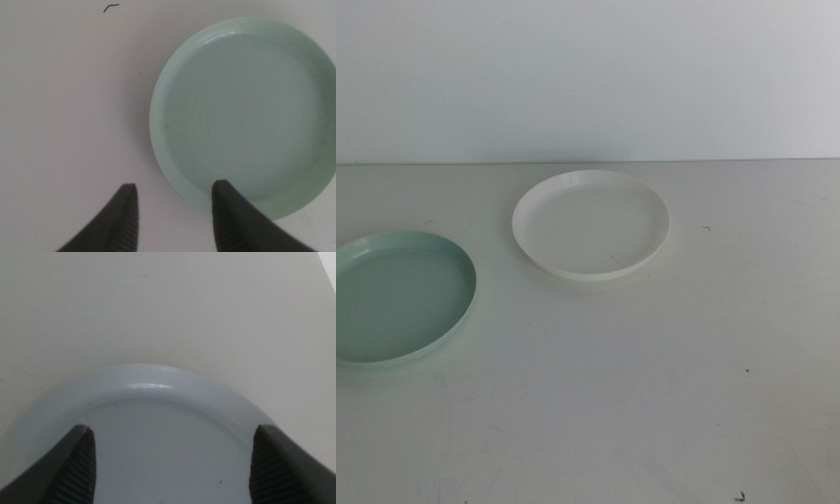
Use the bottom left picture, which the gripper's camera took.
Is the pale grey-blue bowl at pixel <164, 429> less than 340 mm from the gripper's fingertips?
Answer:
yes
